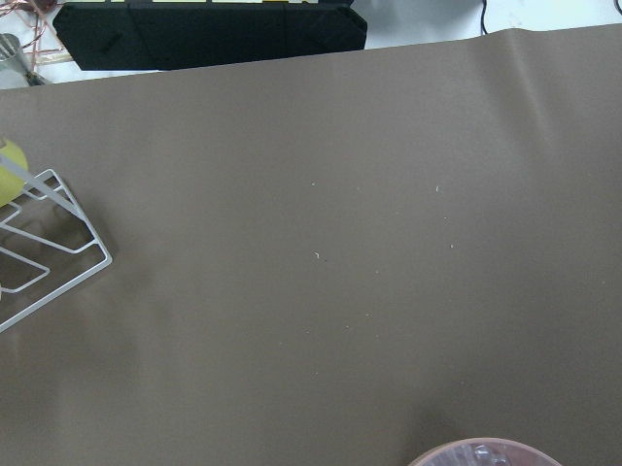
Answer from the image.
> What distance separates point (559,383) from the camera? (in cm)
Point (559,383) sits about 47.9 cm away.
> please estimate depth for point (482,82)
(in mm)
Approximately 577 mm.
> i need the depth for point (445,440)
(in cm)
About 45.9 cm from the camera.
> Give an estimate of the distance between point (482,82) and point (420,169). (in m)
Approximately 0.151 m.
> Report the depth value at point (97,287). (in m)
About 0.485 m from the camera.
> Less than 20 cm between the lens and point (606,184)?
No.
